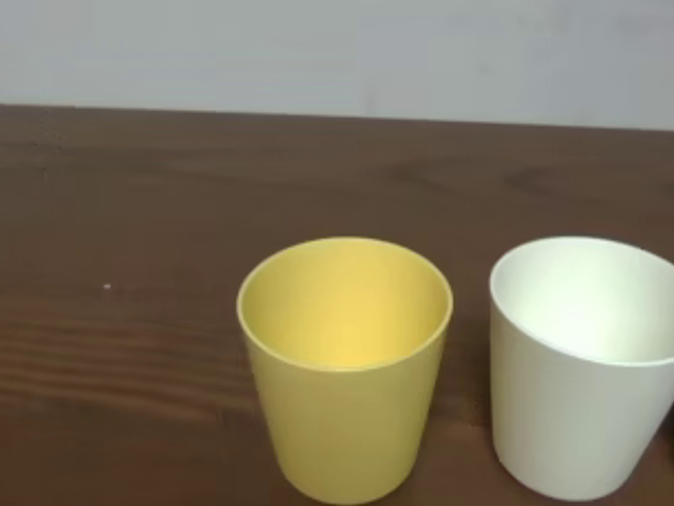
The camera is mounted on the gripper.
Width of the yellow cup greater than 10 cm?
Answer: nope
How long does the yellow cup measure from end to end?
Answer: Probably 10.1 cm.
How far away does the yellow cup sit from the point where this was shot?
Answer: About 29.3 cm.
